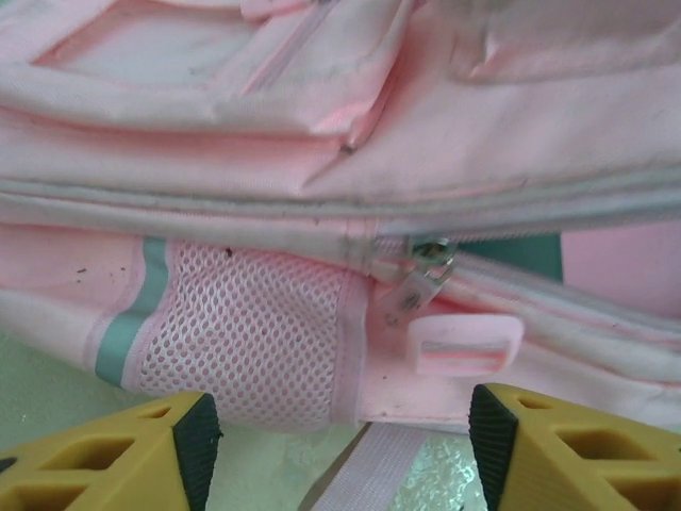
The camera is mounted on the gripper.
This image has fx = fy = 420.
Query: Scanning the image from right to left, would you reach the pink plastic buckle near x=465, y=343 before or after the gripper?
Result: before
Query: If this image were a map with north pointing up, which of the pink strap near x=372, y=468 or the pink plastic buckle near x=465, y=343 would lie further north?
Result: the pink plastic buckle
Query: Hand placement for shoving the pink plastic buckle near x=465, y=343 away from the gripper: right or left side of it, from the camera's view?
Result: left
